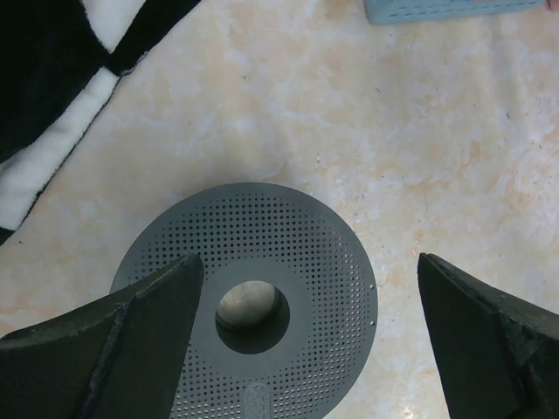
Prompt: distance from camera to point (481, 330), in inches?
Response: 3.5

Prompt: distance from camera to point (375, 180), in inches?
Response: 14.4

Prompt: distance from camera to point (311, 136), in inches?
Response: 13.8

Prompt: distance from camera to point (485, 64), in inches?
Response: 15.1

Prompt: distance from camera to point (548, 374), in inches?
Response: 2.5

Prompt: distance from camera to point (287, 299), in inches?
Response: 11.2

